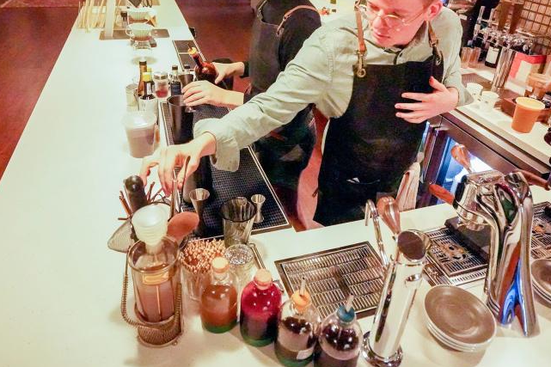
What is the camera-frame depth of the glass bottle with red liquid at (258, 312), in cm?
88.6
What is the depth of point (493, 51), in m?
2.936
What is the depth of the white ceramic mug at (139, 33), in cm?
287.3
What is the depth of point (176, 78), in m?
2.009
